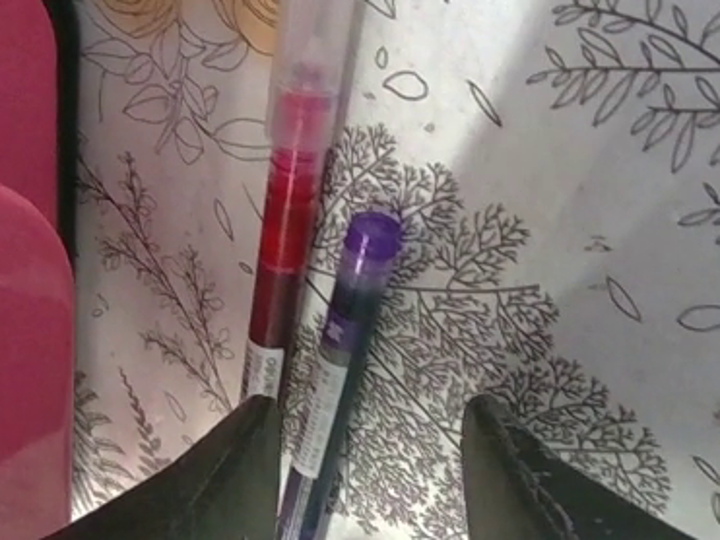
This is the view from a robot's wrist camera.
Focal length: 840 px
<question>Estimate how far the point at 711,164 lies from the point at 420,504 in the physical scene. (in m)</question>
<answer>0.090</answer>
<question>Would the point at 16,261 be more than 0.24 metres from the camera in this shot?</question>
<answer>no</answer>
<question>Tell me the distance from the viewpoint to the point at 686,133. (in m)</question>
<answer>0.114</answer>
<question>How far is the point at 703,39 from where the picture was taken? (in m)</question>
<answer>0.109</answer>
<question>What's the z-distance of the point at 711,164 from the camera? (in m)</question>
<answer>0.113</answer>
